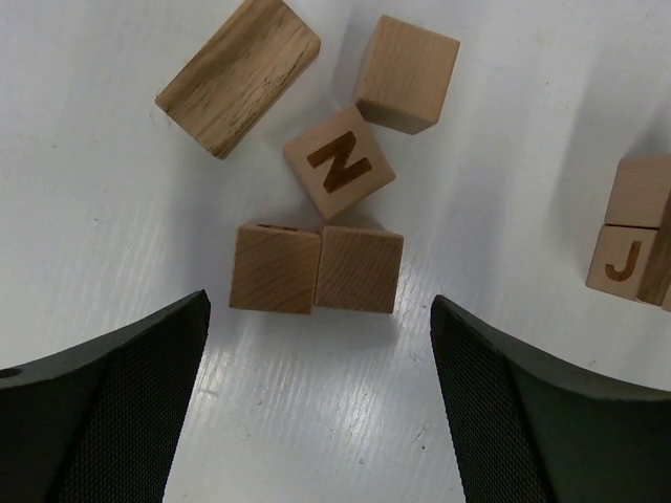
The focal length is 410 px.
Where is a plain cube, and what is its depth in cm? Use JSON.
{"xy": [360, 262], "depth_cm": 14.8}
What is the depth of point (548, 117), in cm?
17.8
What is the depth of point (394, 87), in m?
0.142
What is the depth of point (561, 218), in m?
0.185
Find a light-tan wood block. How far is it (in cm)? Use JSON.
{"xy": [264, 46], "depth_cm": 15.0}
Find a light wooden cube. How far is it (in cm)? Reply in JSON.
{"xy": [409, 60], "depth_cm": 14.1}
